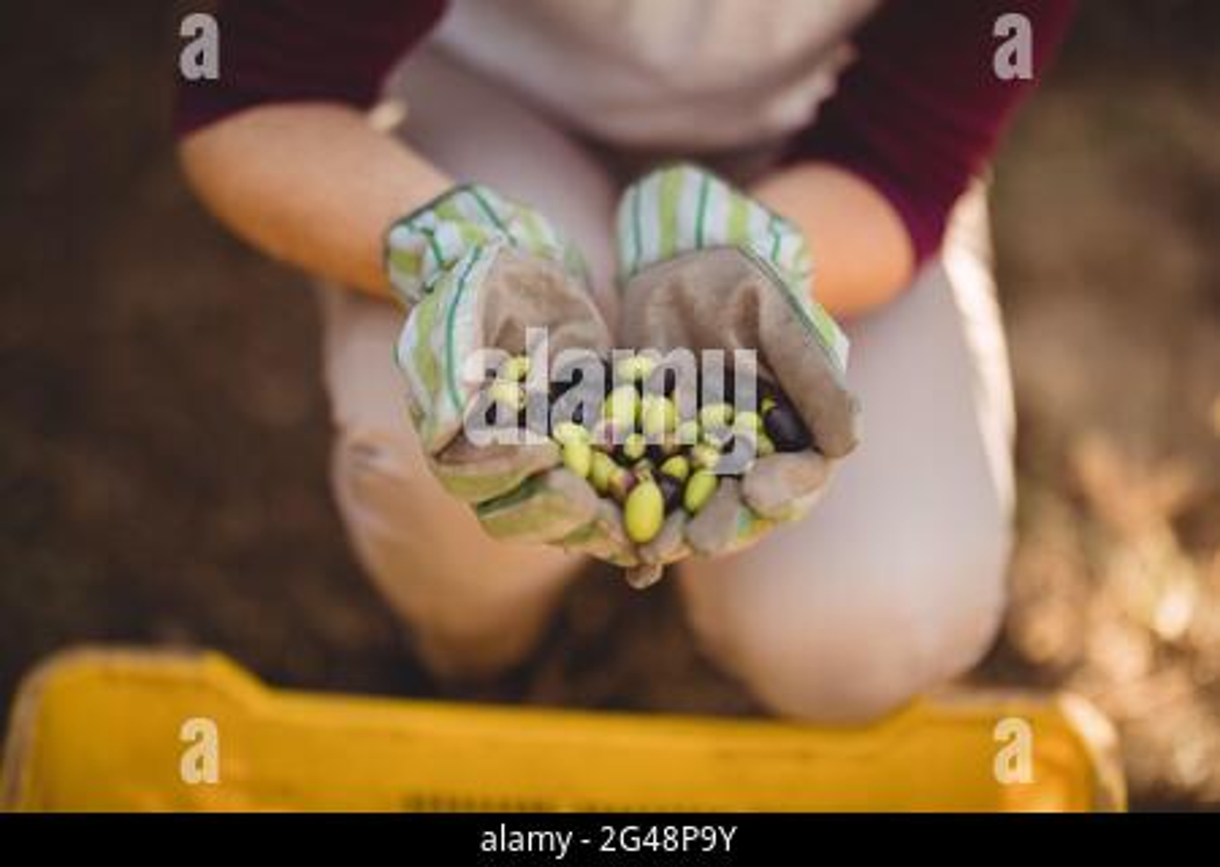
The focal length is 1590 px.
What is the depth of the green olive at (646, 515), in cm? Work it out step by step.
Opposite edges: (644, 479), (644, 544)
Actual size ≈ 3.0 cm
Apparent size = 544 - 479 = 65 px
Distance = focal length · actual size / apparent size = 1590 · 3.0 / 65 = 73.4 cm
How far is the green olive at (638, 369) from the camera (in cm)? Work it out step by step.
Opposite edges: (616, 367), (655, 367)
Actual size ≈ 1.9 cm
Apparent size = 655 - 616 = 39 px
Distance = focal length · actual size / apparent size = 1590 · 1.9 / 39 = 77.5 cm
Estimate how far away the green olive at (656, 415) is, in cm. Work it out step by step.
Opposite edges: (658, 395), (658, 442)
Actual size ≈ 2.3 cm
Apparent size = 442 - 395 = 47 px
Distance = focal length · actual size / apparent size = 1590 · 2.3 / 47 = 77.8 cm
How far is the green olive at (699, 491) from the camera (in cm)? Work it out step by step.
Opposite edges: (713, 471), (686, 511)
Actual size ≈ 2.3 cm
Apparent size = √((713 - 686)² + (511 - 471)²) = 48 px
Distance = focal length · actual size / apparent size = 1590 · 2.3 / 48 = 76.2 cm
